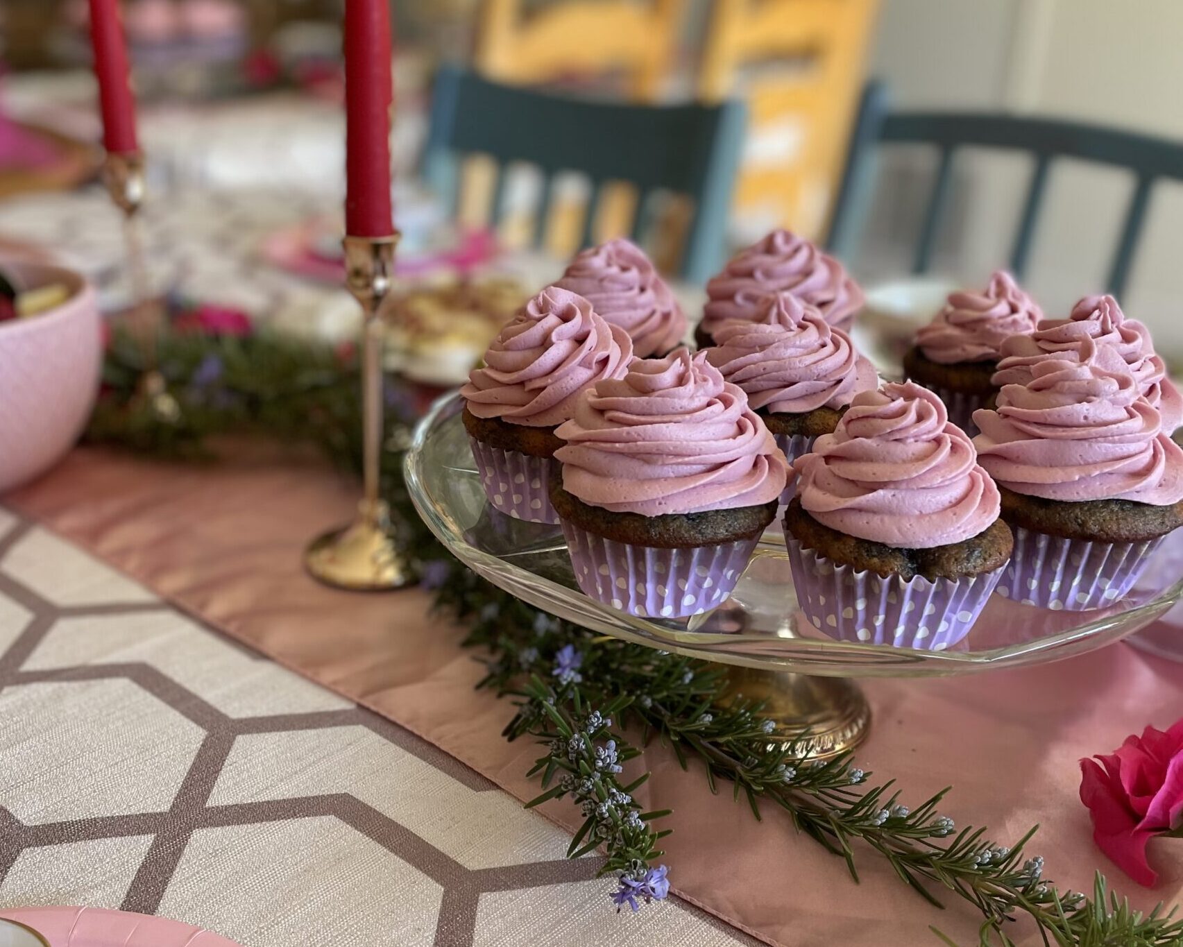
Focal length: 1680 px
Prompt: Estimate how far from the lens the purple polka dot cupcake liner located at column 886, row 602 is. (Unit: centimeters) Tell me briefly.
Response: Roughly 53.4 centimetres from the viewpoint.

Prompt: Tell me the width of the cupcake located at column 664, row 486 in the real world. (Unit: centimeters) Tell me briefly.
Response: I'd estimate 6.9 centimetres.

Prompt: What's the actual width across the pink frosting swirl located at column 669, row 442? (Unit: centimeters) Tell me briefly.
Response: The pink frosting swirl located at column 669, row 442: about 7.1 centimetres.

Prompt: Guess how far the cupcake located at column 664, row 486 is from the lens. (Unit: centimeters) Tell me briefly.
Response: Its depth is about 52.1 centimetres.

